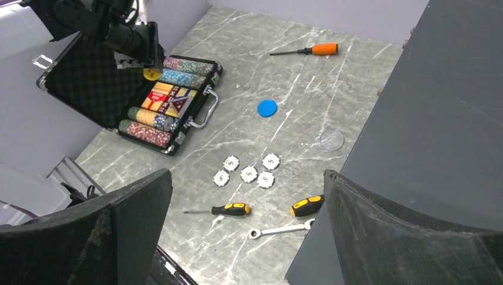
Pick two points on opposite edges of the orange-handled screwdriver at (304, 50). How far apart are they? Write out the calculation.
Physical span: about 18.7 cm
Edges: (270, 53), (338, 48)
Span in pixels = sqrt((338 - 270)^2 + (53 - 48)^2) = 68 px
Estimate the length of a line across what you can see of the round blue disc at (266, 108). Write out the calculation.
Physical span: about 5.0 cm
Edges: (257, 108), (277, 108)
Span in pixels = 277 - 257 = 20 px
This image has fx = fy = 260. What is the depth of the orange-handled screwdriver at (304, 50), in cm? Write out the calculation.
Depth = focal length * physical span / span in pixels = 260 * 18.7 / 68 = 71.5 cm
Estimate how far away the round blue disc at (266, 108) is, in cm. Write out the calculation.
Depth = focal length * physical span / span in pixels = 260 * 5.0 / 20 = 65.0 cm
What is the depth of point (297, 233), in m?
0.499
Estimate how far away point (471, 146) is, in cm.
19.4
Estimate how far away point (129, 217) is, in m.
0.100
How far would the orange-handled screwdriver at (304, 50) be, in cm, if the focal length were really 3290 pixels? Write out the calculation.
Depth = focal length * physical span / span in pixels = 3290 * 18.7 / 68 = 904.8 cm
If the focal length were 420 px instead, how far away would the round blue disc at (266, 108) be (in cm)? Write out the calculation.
Depth = focal length * physical span / span in pixels = 420 * 5.0 / 20 = 105.0 cm
